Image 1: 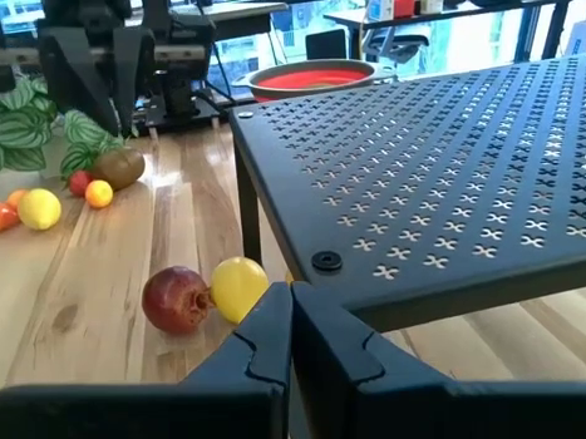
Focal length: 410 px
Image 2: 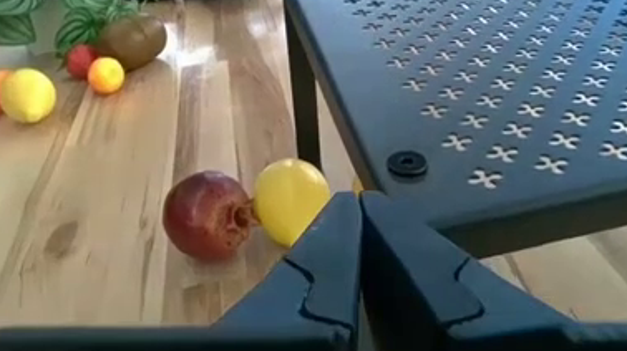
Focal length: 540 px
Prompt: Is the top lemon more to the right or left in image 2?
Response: Left.

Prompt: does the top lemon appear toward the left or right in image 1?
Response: Left.

